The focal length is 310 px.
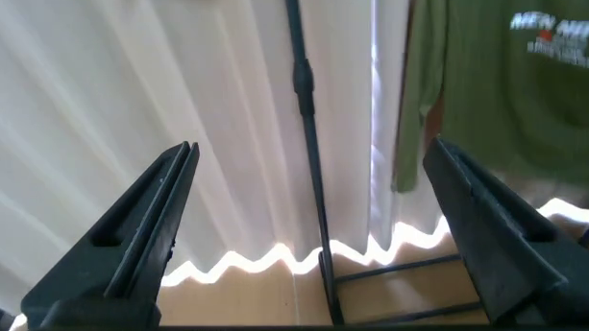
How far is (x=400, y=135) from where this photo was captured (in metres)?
0.80

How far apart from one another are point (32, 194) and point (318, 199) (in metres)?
0.77

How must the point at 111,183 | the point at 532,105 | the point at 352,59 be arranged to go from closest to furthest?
the point at 532,105 < the point at 352,59 < the point at 111,183

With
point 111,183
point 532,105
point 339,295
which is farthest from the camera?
point 339,295

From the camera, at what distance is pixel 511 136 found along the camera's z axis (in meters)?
0.59

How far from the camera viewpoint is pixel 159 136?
0.76m

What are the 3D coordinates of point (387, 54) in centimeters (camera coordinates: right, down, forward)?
(18.7, -22.6, 64.3)

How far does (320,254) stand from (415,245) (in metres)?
0.34

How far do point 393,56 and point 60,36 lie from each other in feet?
2.07

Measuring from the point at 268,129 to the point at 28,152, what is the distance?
22.52 inches

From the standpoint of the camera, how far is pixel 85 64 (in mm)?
604

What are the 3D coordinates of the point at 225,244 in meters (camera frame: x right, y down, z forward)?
(-0.250, 0.282, 1.135)

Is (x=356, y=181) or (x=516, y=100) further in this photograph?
(x=356, y=181)

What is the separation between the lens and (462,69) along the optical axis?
0.60 metres

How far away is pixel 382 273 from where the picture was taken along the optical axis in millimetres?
1095

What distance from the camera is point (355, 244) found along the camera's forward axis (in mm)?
1131

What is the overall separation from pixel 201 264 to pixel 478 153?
0.94 meters

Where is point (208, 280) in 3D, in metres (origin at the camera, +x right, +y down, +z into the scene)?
(-0.325, 0.431, 1.179)

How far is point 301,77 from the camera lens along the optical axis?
1.623ft

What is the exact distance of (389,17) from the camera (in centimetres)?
59.3

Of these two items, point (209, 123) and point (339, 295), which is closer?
point (209, 123)

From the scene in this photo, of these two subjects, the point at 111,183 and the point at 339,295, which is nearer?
the point at 111,183

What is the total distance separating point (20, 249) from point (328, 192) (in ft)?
3.34
